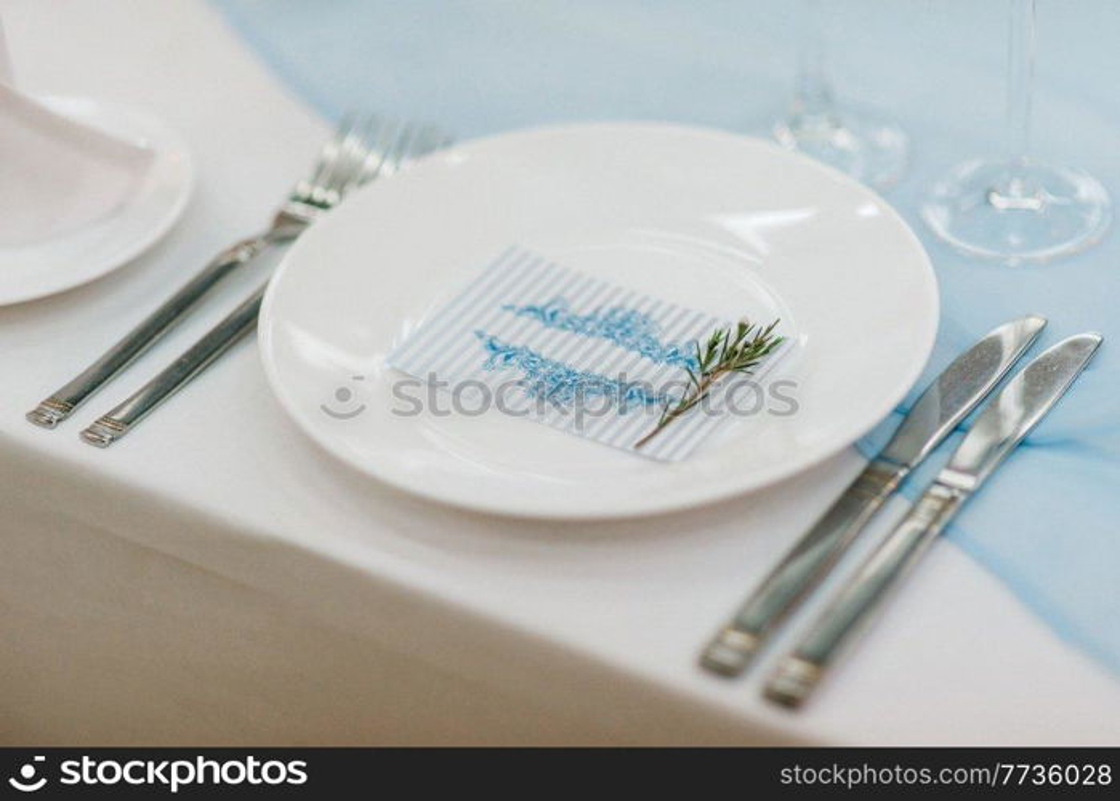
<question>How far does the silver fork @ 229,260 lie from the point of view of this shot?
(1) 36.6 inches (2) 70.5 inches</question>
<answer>1</answer>
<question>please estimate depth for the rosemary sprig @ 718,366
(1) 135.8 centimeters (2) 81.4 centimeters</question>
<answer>2</answer>
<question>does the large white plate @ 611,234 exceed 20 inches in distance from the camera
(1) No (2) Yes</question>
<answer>2</answer>
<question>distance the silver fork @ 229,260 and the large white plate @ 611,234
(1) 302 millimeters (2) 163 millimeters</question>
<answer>2</answer>
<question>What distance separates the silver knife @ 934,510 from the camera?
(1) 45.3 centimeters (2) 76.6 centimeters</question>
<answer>2</answer>
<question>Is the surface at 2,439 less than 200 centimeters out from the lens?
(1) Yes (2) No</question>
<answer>1</answer>
